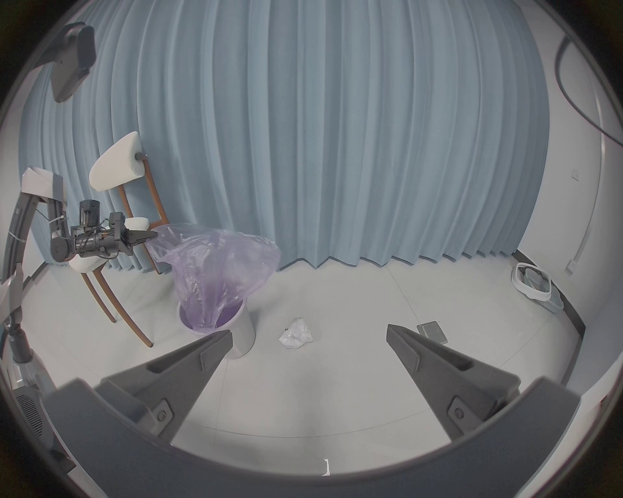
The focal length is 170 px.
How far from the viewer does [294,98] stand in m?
0.503

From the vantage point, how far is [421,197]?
2.251 ft

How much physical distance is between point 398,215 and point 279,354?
2.490 ft

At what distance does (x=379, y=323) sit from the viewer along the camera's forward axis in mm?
585

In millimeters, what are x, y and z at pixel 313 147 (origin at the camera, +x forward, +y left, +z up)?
(587, -10, 396)

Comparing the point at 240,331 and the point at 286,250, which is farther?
the point at 286,250

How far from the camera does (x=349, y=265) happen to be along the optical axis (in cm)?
90.3

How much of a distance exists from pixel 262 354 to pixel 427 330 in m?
0.618

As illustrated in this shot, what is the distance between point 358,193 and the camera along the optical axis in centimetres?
68.5

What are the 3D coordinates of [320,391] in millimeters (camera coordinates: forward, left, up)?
(396, -28, -408)

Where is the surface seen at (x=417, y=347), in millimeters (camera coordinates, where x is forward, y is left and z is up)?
(66, -52, -47)

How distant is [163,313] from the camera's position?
625mm

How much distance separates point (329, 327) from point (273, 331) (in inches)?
8.25

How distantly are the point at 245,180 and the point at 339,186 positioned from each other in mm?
411

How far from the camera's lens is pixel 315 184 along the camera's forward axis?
0.658 metres

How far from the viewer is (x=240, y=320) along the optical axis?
0.429 metres

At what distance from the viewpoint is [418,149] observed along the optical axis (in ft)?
1.859

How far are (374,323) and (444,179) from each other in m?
0.729

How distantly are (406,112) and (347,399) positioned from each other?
1006 mm

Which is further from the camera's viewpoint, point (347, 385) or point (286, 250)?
point (286, 250)

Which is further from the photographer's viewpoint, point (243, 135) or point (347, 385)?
point (243, 135)
